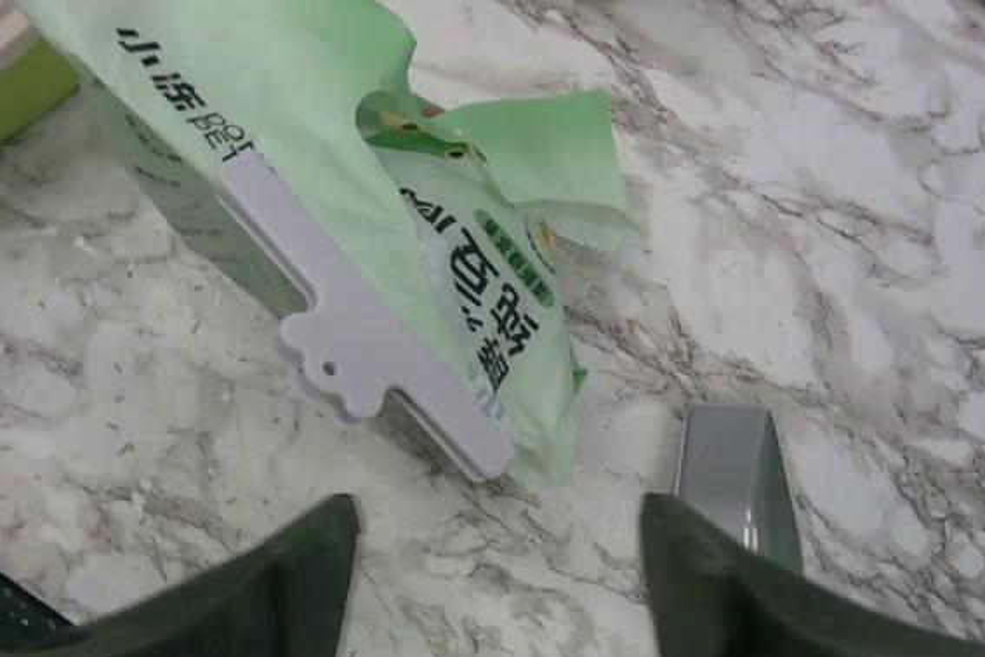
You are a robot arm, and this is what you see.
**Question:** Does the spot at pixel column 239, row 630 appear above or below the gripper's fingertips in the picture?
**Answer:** below

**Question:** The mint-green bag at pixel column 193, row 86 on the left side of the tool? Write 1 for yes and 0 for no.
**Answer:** 1

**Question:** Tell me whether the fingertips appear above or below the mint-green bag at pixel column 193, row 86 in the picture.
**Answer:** below

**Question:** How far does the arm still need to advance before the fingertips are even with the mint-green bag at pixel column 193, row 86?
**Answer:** approximately 6.4 inches

